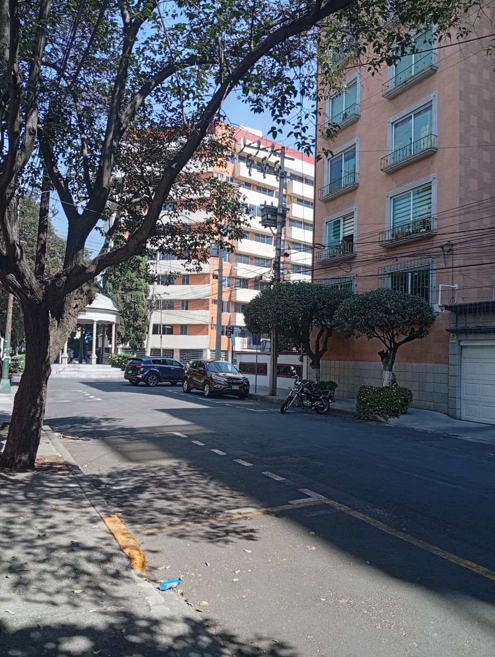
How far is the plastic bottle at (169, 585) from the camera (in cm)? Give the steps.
Edges: (158, 586), (181, 582)
Real span ≈ 16.3 cm
Span in pixels = √((181 − 158)² + (586 − 582)²) = 23 px
Focal length ≈ 510 px
Distance = focal length × real span / span in pixels = 510 × 16.3 / 23 = 361.4 cm
